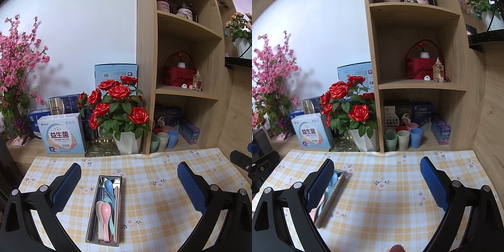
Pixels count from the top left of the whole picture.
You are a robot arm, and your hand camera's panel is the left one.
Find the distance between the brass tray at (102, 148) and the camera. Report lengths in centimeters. 73.1 cm
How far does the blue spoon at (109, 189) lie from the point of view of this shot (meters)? 0.421 m
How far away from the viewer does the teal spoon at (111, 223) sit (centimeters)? 28.0 cm
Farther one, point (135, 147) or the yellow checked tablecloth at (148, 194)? point (135, 147)
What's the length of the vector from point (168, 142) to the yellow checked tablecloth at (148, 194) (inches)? 15.0 in
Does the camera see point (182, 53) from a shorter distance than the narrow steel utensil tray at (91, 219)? no
